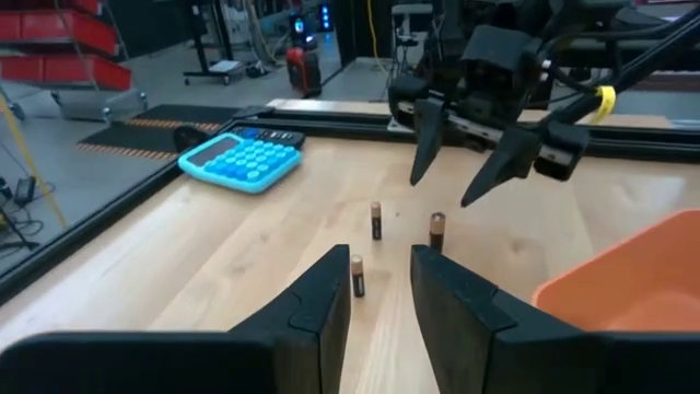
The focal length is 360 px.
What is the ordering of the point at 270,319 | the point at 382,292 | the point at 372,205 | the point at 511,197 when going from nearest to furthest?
the point at 270,319, the point at 382,292, the point at 372,205, the point at 511,197

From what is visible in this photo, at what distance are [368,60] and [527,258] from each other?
4387mm

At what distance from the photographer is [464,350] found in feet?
0.226

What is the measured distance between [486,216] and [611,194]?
0.164 meters

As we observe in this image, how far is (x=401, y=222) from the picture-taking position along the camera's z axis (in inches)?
15.87

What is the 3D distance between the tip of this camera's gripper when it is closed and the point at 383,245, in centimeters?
26.6

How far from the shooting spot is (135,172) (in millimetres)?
2401

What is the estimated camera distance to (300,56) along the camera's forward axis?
11.180 ft

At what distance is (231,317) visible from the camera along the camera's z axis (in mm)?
307

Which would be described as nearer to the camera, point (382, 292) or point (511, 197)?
point (382, 292)

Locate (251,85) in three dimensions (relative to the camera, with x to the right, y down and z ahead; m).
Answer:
(-1.139, -1.282, 3.947)

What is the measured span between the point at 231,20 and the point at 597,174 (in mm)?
5316

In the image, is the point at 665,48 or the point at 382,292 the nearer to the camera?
the point at 382,292

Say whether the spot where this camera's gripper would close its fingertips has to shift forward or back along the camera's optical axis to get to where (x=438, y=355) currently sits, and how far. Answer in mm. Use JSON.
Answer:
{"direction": "back", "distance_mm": 27}

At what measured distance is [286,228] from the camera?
1.339 feet

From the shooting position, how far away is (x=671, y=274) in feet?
0.923

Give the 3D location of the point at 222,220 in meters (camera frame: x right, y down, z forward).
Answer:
(-0.158, 0.024, 0.428)

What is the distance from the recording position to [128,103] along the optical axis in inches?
136.87

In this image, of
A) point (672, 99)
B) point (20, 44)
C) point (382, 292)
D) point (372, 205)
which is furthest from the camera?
point (20, 44)

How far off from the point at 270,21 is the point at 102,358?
222.25 inches

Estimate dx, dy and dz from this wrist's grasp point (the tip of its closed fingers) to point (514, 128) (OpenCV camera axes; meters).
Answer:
(0.128, -0.081, 0.191)

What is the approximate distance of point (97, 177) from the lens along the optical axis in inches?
93.65

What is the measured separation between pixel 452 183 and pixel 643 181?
0.777 ft

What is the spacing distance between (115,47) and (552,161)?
157.65 inches

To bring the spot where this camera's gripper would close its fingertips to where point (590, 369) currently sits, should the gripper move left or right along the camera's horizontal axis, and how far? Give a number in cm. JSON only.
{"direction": "right", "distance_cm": 1.6}

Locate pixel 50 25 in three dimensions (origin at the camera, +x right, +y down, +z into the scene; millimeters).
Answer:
(-2509, -1453, 2915)

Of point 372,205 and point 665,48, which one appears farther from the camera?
point 665,48
